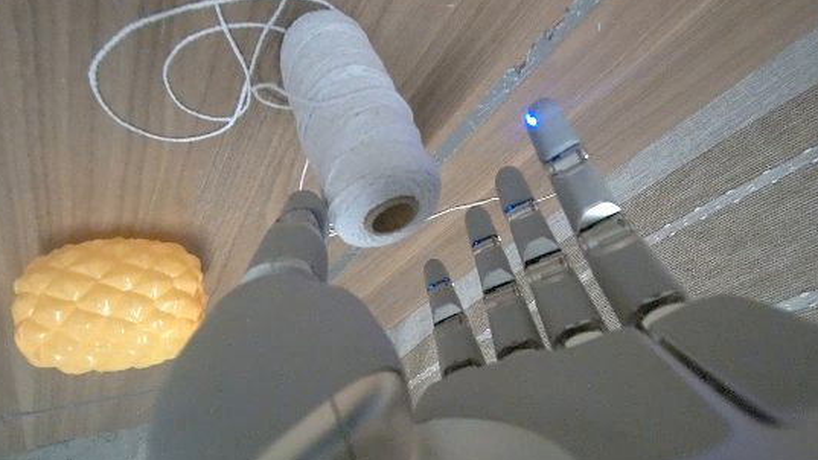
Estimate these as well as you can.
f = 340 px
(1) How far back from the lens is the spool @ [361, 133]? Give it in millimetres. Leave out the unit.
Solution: 132
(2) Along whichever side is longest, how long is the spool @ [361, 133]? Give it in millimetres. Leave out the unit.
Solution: 105
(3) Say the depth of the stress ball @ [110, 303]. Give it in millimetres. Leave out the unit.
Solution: 207
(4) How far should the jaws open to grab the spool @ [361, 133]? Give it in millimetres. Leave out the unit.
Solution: 49
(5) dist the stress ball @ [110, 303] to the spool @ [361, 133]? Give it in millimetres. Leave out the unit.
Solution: 196
